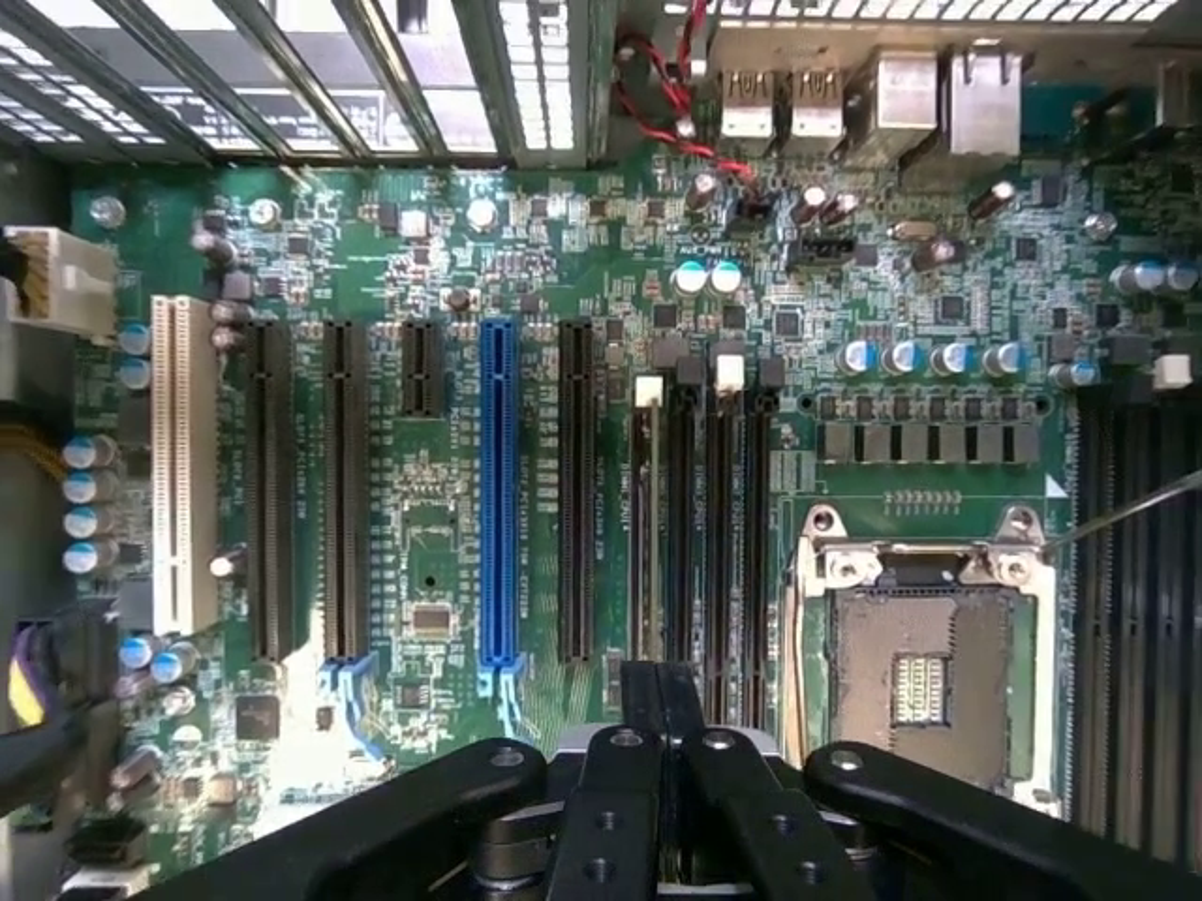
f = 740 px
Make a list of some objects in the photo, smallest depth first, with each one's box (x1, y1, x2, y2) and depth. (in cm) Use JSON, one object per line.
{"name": "red cable", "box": [614, 0, 755, 182], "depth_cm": 17.2}
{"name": "green motherboard", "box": [73, 156, 1194, 878], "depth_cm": 19.4}

